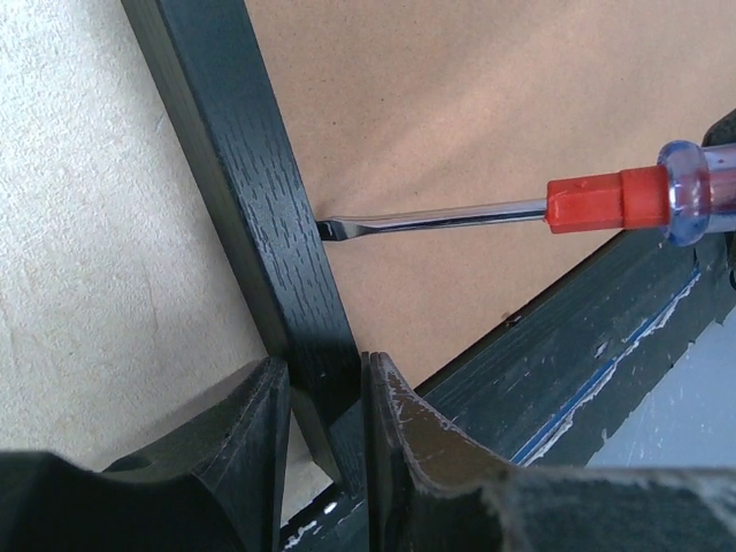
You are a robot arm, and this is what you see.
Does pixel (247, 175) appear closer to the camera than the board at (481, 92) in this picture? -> yes
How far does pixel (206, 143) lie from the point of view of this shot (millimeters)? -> approximately 111 mm
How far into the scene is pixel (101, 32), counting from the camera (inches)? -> approximately 4.4 in
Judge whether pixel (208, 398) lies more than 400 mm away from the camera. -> no
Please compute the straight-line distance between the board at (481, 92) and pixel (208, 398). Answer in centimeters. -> approximately 12.8 cm
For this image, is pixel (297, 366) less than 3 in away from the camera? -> no
